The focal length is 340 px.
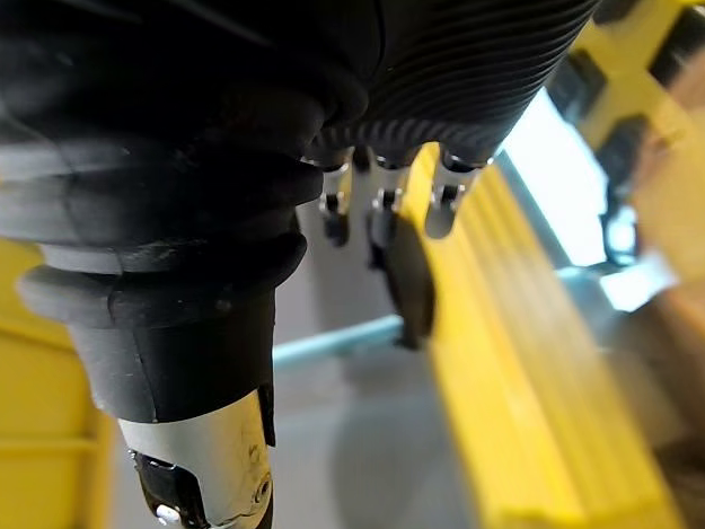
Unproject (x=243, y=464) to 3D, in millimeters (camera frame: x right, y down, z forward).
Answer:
(-27, 49, 80)

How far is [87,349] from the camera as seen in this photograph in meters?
0.060

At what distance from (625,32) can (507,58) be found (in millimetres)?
771

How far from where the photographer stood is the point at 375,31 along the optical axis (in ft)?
0.183

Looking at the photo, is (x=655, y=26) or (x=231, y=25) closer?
(x=231, y=25)

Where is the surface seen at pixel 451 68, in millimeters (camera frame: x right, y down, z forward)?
(22, -42, 76)

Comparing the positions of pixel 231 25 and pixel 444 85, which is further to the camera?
pixel 444 85

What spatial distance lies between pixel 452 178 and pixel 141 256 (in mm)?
111

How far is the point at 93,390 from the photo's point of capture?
6.8 centimetres

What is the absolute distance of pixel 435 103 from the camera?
0.085 meters

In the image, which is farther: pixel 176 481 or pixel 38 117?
pixel 176 481

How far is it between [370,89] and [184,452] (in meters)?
0.089

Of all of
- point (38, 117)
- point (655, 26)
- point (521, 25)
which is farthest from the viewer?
point (655, 26)

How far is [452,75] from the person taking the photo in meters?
0.077

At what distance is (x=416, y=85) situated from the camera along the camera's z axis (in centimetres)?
8.0

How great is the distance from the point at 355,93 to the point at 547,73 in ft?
0.160

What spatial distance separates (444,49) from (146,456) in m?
0.106

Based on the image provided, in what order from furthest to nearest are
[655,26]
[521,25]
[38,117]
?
1. [655,26]
2. [521,25]
3. [38,117]

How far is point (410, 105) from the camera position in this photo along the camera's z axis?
0.085 metres

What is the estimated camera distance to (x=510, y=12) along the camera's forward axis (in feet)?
0.213

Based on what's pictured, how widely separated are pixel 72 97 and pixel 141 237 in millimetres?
19

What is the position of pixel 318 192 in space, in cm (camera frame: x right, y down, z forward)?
(-0.7, -1.6, 7.4)

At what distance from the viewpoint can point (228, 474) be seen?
0.079 meters
